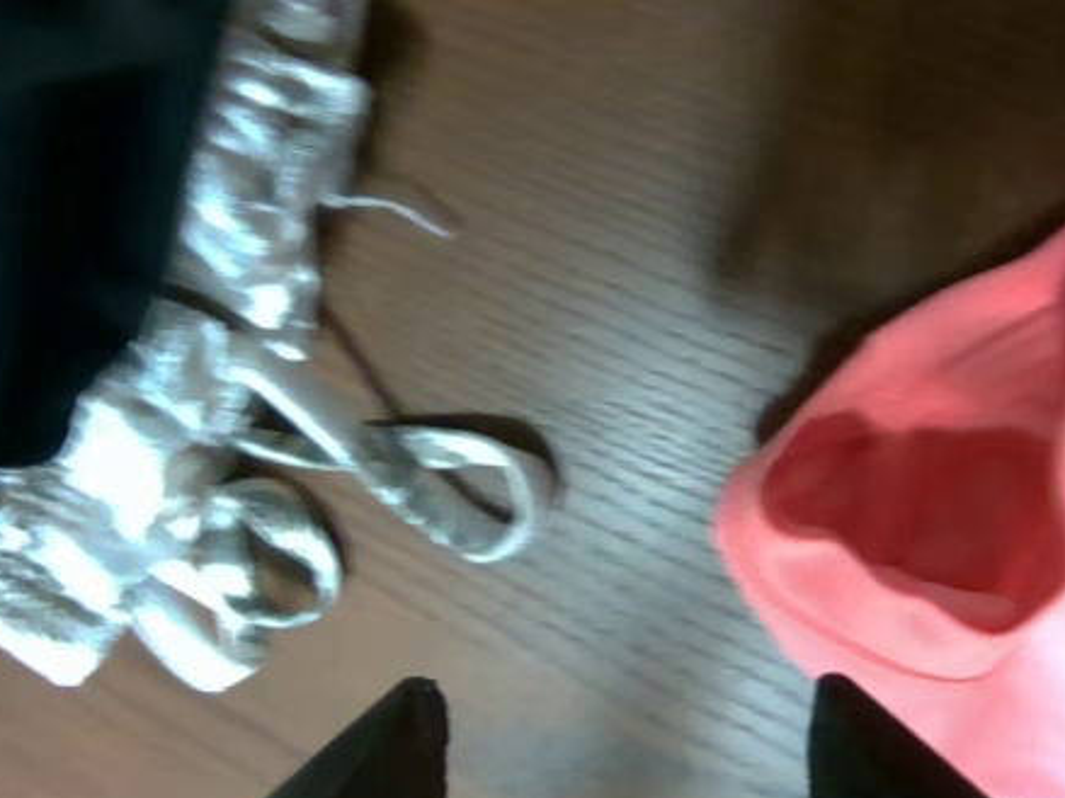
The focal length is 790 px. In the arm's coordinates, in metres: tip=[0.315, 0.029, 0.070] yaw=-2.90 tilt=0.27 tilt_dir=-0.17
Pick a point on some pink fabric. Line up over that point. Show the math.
Pink fabric: at (1049, 525)
Going straight down, the gripper lands at: (700, 469)
Offset right in the image ≈ 0.068 m
Offset up in the image ≈ -0.002 m
Image right, in the arm's axes = (cos(yaw), sin(yaw)) = (cos(-2.90), sin(-2.90)) = (-0.971, -0.239)
Image up, in the arm's axes = (-sin(yaw), cos(yaw)) = (0.239, -0.971)
Move = offset right × image right + offset up × image up = 0.068 × (-0.971, -0.239) + (-0.002) × (0.239, -0.971) = (-0.067, -0.014) m
Goal = tip + move = (0.315, 0.029) + (-0.067, -0.014) = (0.248, 0.015) m
Distance to move = √((-0.067)² + (-0.014)²) = 0.068 m
Lined up before the move (within 0.02 m)? 0.068 ≥ 0.02, so no
